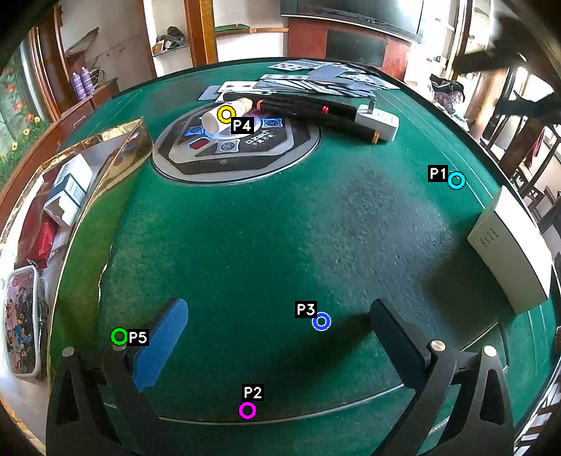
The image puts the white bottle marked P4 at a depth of 19.5 cm.
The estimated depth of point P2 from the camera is 8.2 cm.
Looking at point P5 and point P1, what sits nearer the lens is point P5.
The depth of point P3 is 11.0 cm.
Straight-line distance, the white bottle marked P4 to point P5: 21.9 cm.
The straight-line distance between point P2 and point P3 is 6.4 cm.
